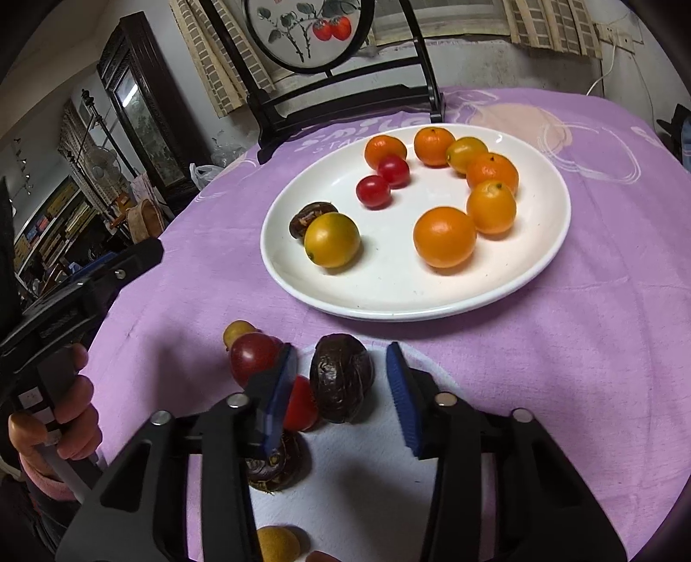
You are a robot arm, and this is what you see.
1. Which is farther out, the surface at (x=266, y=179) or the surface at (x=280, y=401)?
The surface at (x=266, y=179).
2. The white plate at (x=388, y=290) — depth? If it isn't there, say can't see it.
Roughly 168 millimeters.
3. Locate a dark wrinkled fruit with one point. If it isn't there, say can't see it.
(x=341, y=378)
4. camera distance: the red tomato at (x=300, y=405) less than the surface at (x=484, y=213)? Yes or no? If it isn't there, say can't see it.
Yes.
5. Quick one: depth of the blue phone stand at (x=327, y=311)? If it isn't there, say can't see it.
can't see it
